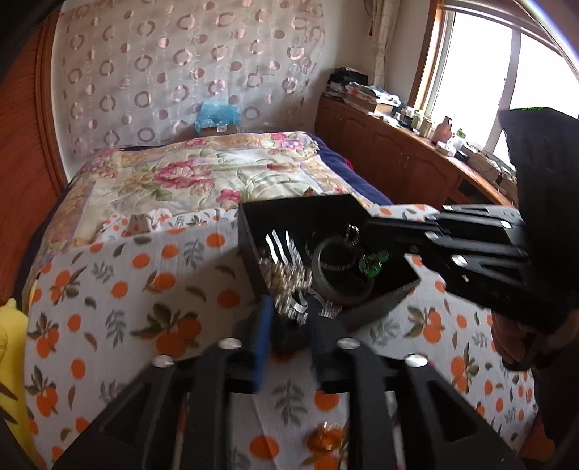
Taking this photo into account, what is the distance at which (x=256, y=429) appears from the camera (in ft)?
0.389

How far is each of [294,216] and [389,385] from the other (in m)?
0.183

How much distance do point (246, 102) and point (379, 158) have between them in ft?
3.957

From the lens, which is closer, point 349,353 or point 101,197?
point 349,353

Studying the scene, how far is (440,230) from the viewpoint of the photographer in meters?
0.119

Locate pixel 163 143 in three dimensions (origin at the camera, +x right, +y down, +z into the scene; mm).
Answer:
(-1072, -873, 1529)

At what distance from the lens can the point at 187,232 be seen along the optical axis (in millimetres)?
236

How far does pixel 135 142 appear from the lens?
139.4 centimetres

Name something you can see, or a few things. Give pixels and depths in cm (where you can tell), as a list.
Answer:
- cluttered wooden cabinet [398,152]: 127.8 cm
- dark bangle [340,267]
- green pendant [372,265]
- pearl necklace [285,274]
- cloth [144,289]: 17.9 cm
- black open box [300,212]: 22.4 cm

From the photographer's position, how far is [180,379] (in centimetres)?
6.1

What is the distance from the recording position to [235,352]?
0.232ft

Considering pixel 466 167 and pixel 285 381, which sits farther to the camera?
pixel 466 167

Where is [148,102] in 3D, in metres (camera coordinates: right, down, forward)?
(-1.110, -1.131, 1.218)

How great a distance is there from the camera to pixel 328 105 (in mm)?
1752

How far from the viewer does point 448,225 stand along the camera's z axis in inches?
4.98

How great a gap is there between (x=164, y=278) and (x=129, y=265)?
0.049m

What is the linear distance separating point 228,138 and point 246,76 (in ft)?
2.833

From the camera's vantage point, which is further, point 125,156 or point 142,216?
point 125,156
